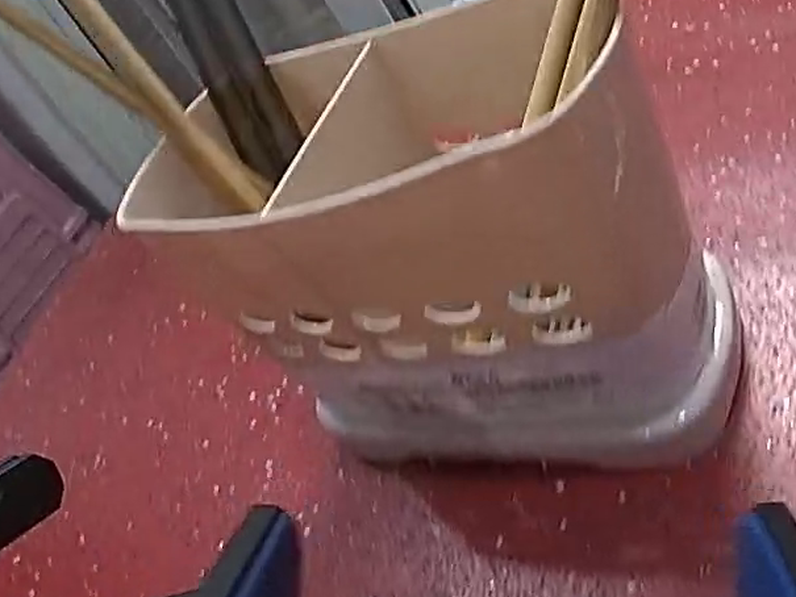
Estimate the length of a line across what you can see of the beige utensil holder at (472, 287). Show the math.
Real size ~ 14.4 cm
Opposite edges: (337, 42), (508, 459)
Size in the image = sqrt((508 - 337)**2 + (459 - 42)**2) = 451 px
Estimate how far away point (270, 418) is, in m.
0.341
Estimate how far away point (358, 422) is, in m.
0.284
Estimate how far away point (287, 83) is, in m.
0.251
